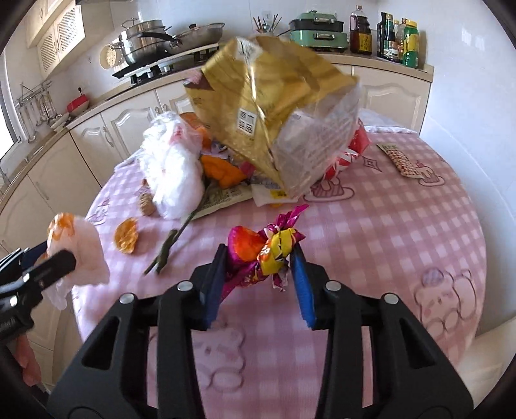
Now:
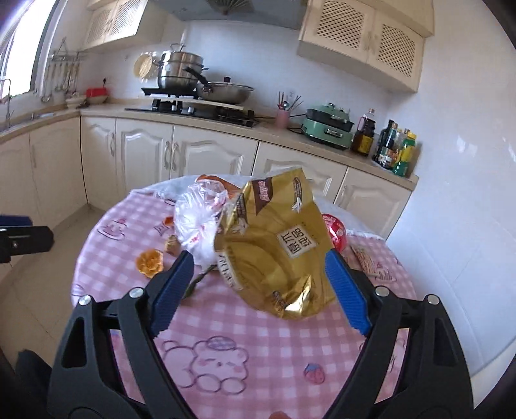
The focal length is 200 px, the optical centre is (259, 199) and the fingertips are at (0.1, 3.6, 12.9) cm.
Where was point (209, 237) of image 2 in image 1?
[172, 179]
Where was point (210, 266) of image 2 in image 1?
[188, 216]
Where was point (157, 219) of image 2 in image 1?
[138, 185]
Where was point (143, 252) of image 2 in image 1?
[120, 226]
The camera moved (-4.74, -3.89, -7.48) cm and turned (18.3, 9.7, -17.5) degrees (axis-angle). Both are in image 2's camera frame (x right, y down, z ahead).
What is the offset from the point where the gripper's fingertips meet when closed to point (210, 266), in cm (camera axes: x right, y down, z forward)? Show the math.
Same point in image 1: (188, 216)
Lens distortion: small
Corrected for the turn = (188, 216) rotated by (-18.3, -9.7, 17.5) degrees = (128, 256)
Disparity in x = 128 − 210 = -82 px
Pixels from centre = 128 − 259 = -131 px
Depth = (focal length × move right − pixels from centre × move ahead) ÷ disparity = (200 × (-4.74) − (-131) × (-7.48)) ÷ (-82) = (-948 − 979.88) ÷ (-82) = -1927.88 ÷ (-82) = 23.5 cm
Right of the camera ≈ -6.2 cm
Down from the camera ≈ 8.5 cm
Offset = (right, down, depth) − fingertips = (-6.2, 8.5, 23.5) − (0.1, 3.6, 12.9) = (-6.3, 4.9, 10.6) cm
Between the fingers? no
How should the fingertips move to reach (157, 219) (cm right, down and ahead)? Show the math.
Same point in image 1: (138, 185)
Lens distortion: too large to triangulate
Estimated depth ≈ 29.9 cm
Right of the camera ≈ -16.8 cm
Down from the camera ≈ 3.5 cm
Offset = (right, down, depth) − fingertips = (-16.8, 3.5, 29.9) − (0.1, 3.6, 12.9) = (-16.9, -0.1, 17.0) cm
Between the fingers? no
